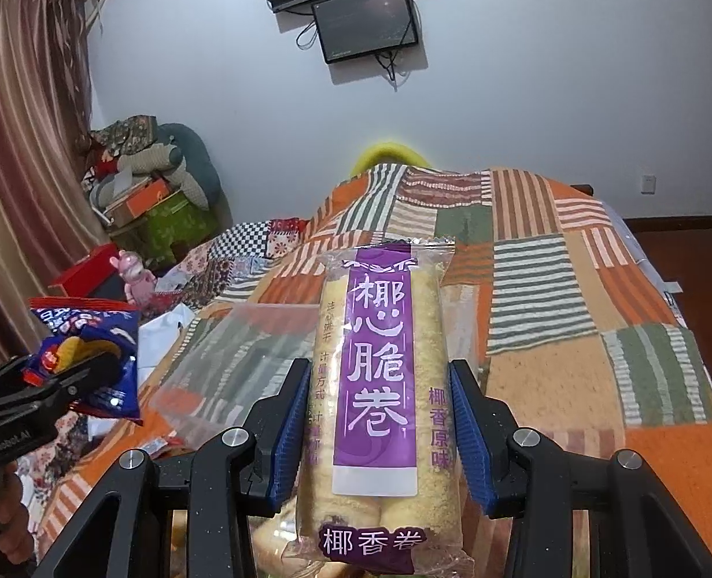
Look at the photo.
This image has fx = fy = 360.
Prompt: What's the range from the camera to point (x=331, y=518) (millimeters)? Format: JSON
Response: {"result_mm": 78}

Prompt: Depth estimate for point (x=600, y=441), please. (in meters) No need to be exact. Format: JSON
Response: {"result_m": 0.20}

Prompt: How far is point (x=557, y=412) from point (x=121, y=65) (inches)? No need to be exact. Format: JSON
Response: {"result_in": 95}

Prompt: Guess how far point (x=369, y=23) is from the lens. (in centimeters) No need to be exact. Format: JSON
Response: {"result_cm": 111}

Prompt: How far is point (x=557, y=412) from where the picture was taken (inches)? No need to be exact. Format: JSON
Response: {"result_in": 9}

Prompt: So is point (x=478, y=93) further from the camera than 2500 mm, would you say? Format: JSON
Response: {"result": false}

